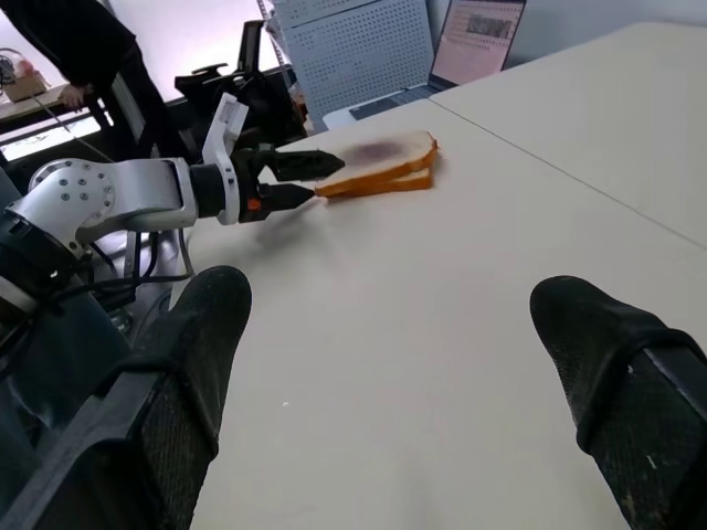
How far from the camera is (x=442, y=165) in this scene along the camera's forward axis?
495mm

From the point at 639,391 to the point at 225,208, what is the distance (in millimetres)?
386

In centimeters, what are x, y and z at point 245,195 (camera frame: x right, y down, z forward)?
(-9.7, -6.8, 41.6)

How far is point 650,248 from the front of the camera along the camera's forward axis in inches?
11.99

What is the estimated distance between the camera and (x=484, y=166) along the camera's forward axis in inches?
18.34

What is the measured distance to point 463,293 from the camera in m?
0.317

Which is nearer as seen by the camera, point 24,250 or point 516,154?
point 24,250

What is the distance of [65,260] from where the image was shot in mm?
338

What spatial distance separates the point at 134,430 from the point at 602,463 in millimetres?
78

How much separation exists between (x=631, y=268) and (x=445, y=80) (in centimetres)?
94.5

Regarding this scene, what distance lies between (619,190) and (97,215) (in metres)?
0.436

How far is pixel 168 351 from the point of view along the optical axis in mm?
69

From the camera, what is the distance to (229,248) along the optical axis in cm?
45.8

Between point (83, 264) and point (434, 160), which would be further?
point (434, 160)

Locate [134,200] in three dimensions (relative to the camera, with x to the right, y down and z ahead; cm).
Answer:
(-17.9, -5.6, 36.4)

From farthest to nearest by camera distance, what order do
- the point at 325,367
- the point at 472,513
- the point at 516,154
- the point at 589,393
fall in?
the point at 516,154 → the point at 325,367 → the point at 472,513 → the point at 589,393

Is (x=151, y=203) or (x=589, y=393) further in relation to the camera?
(x=151, y=203)

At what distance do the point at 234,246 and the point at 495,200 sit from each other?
266 mm

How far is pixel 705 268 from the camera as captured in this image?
27.8cm

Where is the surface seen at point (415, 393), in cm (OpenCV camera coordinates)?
(4.1, 7.5, 25.8)

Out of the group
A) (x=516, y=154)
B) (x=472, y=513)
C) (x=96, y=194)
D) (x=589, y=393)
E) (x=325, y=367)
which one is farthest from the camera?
(x=516, y=154)

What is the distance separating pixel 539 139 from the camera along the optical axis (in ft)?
1.575

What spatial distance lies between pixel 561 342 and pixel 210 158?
39.0cm
